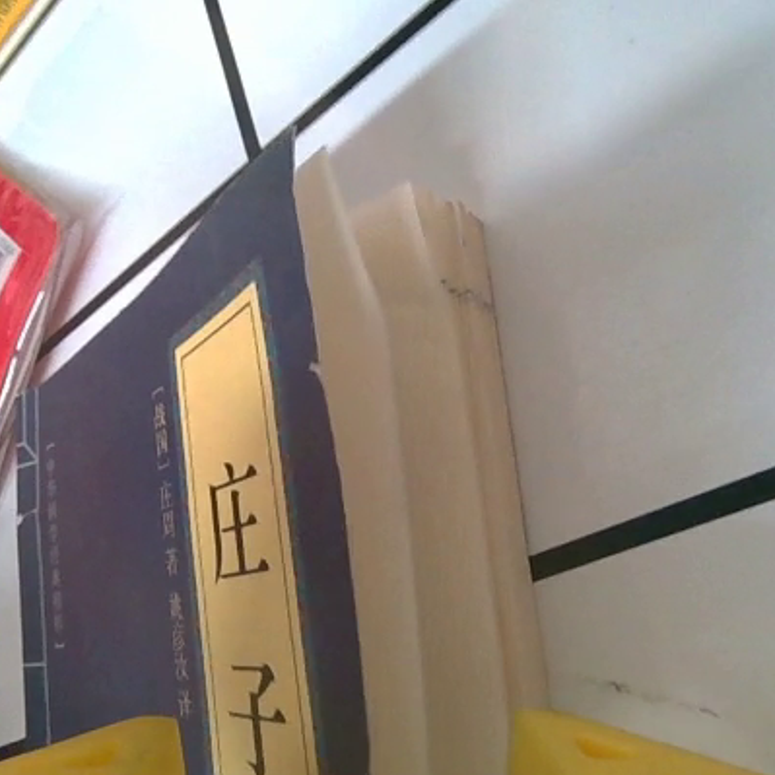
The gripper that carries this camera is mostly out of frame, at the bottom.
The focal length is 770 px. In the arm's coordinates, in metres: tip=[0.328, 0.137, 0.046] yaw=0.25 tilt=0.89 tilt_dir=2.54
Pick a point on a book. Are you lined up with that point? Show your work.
Book: pixel (274, 544)
Spot straight below the gripper: (356, 750)
Offset right in the image: about -0.012 m
Offset up in the image: about 0.026 m
Image right, in the arm's axes = (cos(yaw), sin(yaw)) = (cos(0.25), sin(0.25)) = (0.969, 0.247)
Image up, in the arm's axes = (-sin(yaw), cos(yaw)) = (-0.247, 0.969)
Move = offset right * image right + offset up * image up = -0.012 * (0.969, 0.247) + 0.026 * (-0.247, 0.969) = (-0.018, 0.022) m
Target = tip + move = (0.328, 0.137) + (-0.018, 0.022) = (0.310, 0.159) m
Distance to move = sqrt((-0.018)^2 + 0.022^2) = 0.028 m
Lined up (within 0.02 m)? 0.028 >= 0.02, so no
